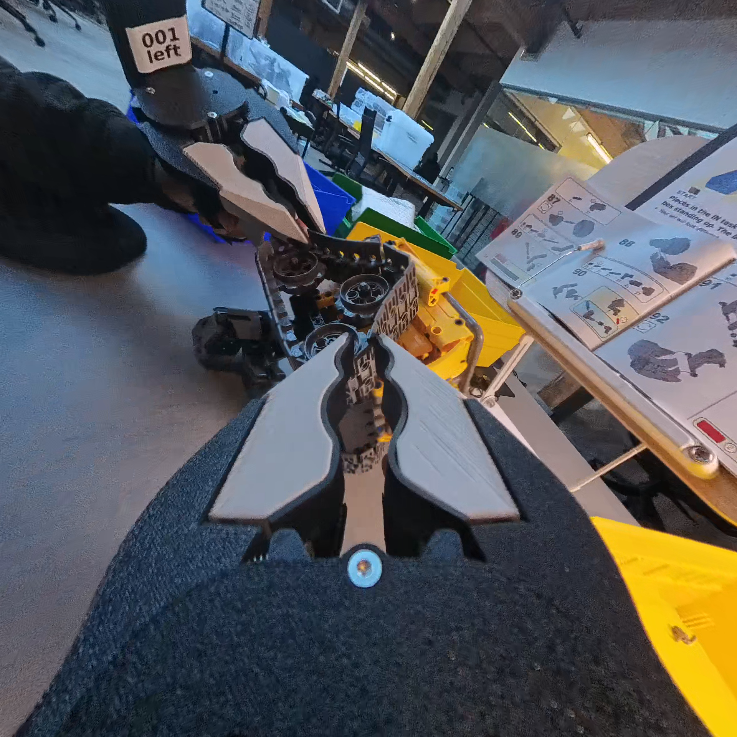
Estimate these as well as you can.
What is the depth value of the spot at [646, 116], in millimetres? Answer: 3270 mm
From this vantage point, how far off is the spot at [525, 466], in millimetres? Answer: 74 mm
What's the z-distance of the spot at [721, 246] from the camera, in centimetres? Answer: 25.1 cm
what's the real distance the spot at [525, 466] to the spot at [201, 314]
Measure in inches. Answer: 12.9 in
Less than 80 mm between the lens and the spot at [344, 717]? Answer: yes
